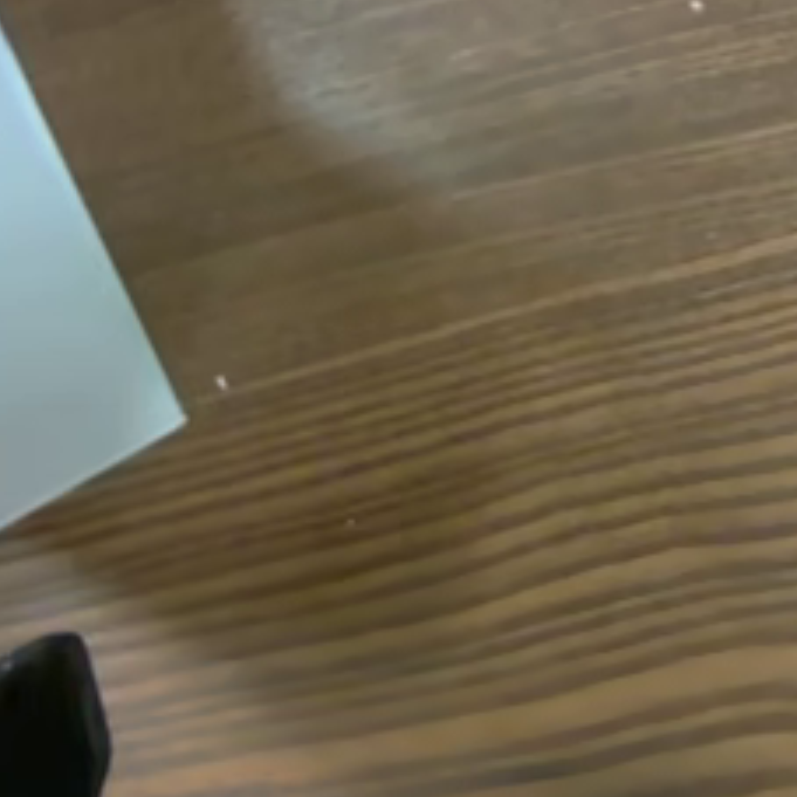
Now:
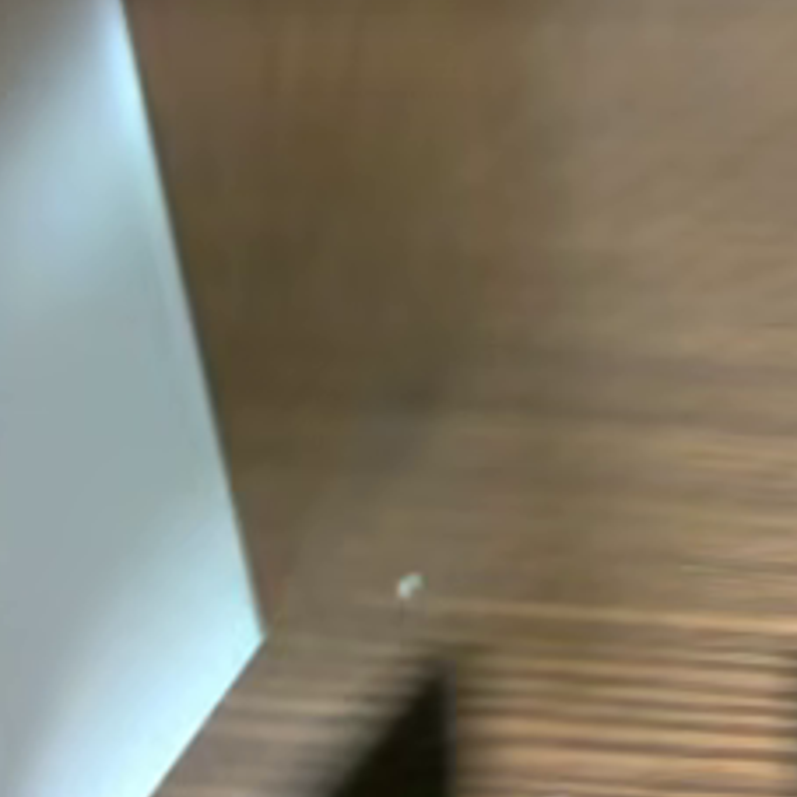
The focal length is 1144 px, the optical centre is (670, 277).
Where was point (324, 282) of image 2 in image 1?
[130, 182]
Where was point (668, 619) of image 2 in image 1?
[384, 349]
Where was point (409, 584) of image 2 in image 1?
[221, 382]
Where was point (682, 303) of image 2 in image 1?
[326, 128]
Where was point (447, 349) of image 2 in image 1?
[207, 202]
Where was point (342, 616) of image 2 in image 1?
[192, 416]
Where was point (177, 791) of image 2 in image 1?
[121, 601]
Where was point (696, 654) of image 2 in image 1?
[408, 370]
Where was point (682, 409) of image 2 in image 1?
[347, 197]
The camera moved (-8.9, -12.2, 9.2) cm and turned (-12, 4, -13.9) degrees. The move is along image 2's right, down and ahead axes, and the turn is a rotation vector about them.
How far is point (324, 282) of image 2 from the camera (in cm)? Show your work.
Same point in image 1: (130, 182)
Lens distortion: small
Without the rotation = (130, 182) rotated by (12, -4, 13.9) degrees = (70, -225)
Shift in y = -225 − 282 = -507 px
Pixels from centre = -225 − 277 = -502 px
Depth = (focal length × move down − pixels from centre × move ahead) / shift = (1144 × (-12.2) − (-502) × 9.2) / (-507) = (-13956.8 − (-4618.4)) / (-507) = -9338.4 / (-507) = 18.4 cm
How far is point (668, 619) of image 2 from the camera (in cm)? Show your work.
Same point in image 1: (384, 349)
Lens distortion: small
Without the rotation = (384, 349) rotated by (12, -4, 13.9) degrees = (313, 25)
Shift in y = 25 − 619 = -594 px
Pixels from centre = 25 − 277 = -252 px
Depth = (focal length × move down − pixels from centre × move ahead) / shift = (1144 × (-12.2) − (-252) × 9.2) / (-594) = (-13956.8 − (-2318.4)) / (-594) = -11638.4 / (-594) = 19.6 cm
